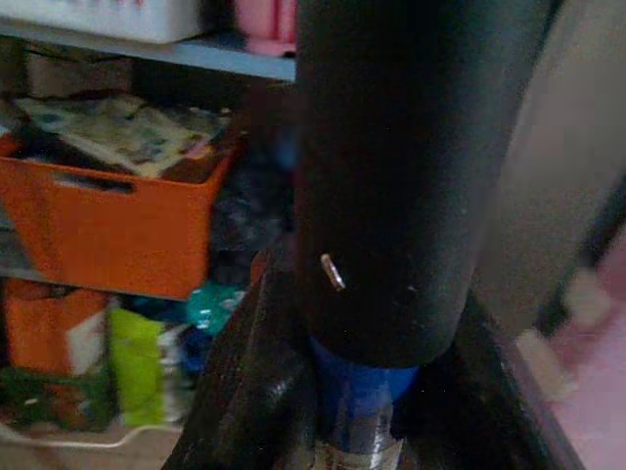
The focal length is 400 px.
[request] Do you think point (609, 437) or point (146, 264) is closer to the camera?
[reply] Point (609, 437), by the look of it.
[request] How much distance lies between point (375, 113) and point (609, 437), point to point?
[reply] It's about 44.7 cm.
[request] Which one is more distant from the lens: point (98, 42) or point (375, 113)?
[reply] Point (98, 42) is further away.
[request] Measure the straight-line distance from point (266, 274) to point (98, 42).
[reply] I'd say 43.4 cm.
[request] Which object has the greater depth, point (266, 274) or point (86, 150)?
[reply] Point (86, 150), I'd say.
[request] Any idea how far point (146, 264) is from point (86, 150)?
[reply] approx 16.7 cm
